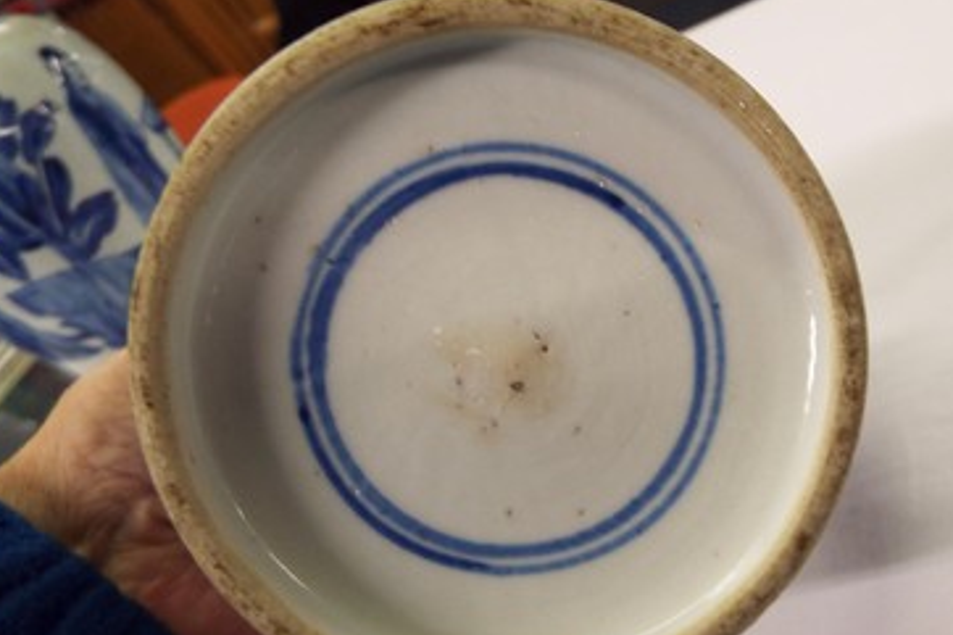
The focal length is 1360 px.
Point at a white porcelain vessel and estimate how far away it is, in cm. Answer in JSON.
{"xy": [496, 351], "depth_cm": 22.4}
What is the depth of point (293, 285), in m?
0.221
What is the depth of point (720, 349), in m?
0.225
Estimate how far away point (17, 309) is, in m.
0.313
